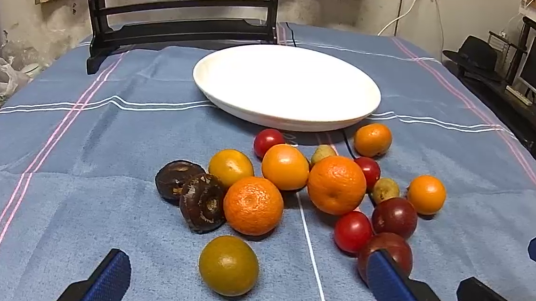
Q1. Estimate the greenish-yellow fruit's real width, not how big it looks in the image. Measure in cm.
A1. 4.0 cm

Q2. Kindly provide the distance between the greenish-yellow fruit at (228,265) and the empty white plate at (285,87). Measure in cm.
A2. 30.3 cm

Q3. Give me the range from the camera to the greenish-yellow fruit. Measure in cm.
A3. 16.5 cm

